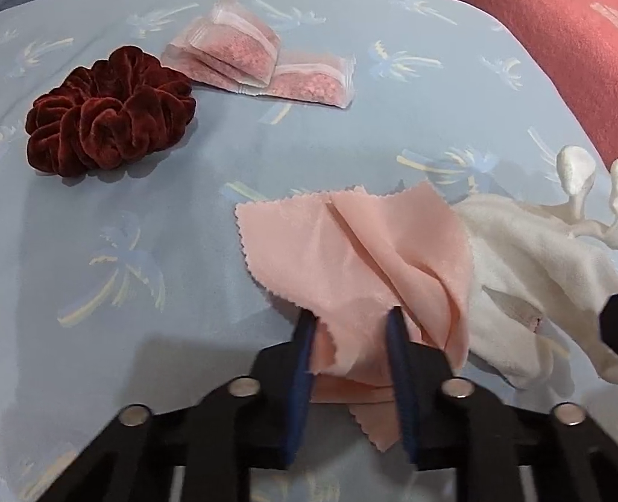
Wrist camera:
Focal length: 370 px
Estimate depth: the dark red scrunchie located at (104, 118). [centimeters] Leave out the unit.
12.1
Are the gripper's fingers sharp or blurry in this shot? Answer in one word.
Blurry
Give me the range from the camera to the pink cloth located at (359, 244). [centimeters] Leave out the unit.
13.8
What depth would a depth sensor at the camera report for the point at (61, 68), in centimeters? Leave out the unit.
17.1
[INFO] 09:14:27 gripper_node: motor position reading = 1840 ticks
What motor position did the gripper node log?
The gripper node logged a motor position of 1840 ticks.
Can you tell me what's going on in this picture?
A black gripper is positioned over a pink cloth on a light blue patterned surface, with a dark red scrunchie, some small clear packets with pink contents and a white fabric item nearby.
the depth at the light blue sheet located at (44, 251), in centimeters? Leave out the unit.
12.6
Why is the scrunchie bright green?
The scrunchie isn't green; it's dark red.
